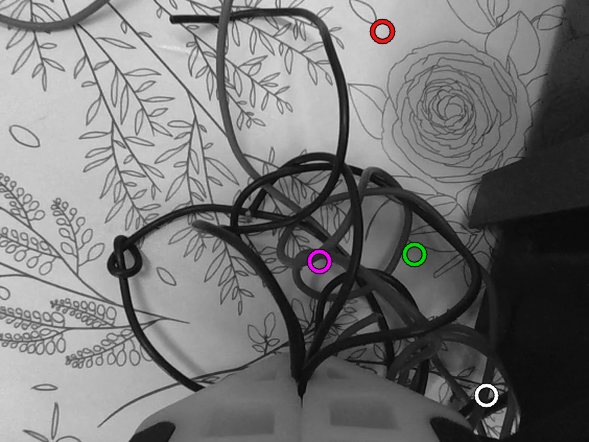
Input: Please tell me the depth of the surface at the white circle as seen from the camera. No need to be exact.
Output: 10 cm
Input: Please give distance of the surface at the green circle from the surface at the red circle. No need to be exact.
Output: 6 cm
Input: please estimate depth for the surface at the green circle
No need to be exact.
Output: 10 cm
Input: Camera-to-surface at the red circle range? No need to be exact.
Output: 11 cm
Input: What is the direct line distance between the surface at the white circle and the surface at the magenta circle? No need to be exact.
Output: 5 cm
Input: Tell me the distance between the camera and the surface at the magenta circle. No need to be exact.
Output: 10 cm
